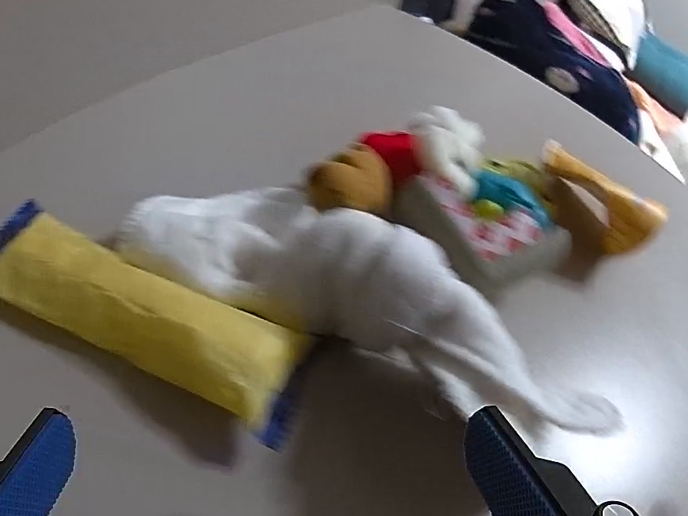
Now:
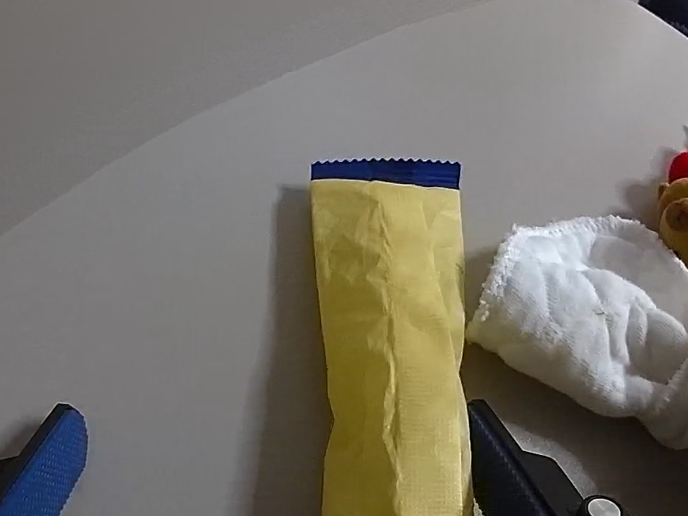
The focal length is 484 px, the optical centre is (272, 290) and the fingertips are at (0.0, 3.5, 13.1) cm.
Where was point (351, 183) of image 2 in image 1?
[44, 218]
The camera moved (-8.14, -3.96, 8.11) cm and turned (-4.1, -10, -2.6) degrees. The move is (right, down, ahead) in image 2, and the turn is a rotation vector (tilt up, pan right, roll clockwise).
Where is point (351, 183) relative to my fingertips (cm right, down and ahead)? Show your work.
Same point in image 1: (44, 218)
Lens distortion: too large to triangulate
Estimated depth ≈ 14.4 cm
Right of the camera = (x − centre x) × depth ÷ focal length = (351 − 272) × 14.4 ÷ 484 = 2.4 cm
Down from the camera = (y − centre y) × depth ÷ focal length = (183 − 290) × 14.4 ÷ 484 = -3.2 cm
Offset = (right, down, depth) − fingertips = (2.4, -3.2, 14.4) − (0.0, 3.5, 13.1) = (2.4, -6.7, 1.3) cm
Between the fingers? no
